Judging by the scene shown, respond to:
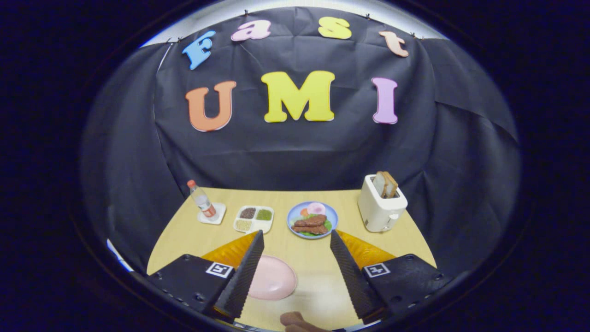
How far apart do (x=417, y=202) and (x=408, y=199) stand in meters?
0.114

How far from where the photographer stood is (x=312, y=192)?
740 mm

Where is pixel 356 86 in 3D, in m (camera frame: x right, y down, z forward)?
(0.285, -0.466, 0.584)

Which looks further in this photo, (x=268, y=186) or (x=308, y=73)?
(x=268, y=186)

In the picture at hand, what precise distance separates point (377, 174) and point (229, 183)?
79.7 centimetres

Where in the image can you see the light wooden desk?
[318,290]

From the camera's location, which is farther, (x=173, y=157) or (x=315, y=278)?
(x=173, y=157)

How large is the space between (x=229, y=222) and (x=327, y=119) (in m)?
0.701

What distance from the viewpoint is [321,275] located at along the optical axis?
33.7 centimetres

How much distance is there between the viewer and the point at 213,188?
74.9cm

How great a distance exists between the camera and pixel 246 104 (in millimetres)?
630

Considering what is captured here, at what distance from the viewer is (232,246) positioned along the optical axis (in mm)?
101

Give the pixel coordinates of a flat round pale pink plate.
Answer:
[276,279]

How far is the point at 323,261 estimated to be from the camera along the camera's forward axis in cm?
39.3

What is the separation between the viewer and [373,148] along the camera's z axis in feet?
2.409

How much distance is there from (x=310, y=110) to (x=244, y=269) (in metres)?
0.710

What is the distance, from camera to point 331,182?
84.2 centimetres

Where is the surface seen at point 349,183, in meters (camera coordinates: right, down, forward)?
(0.298, 0.103, 0.850)
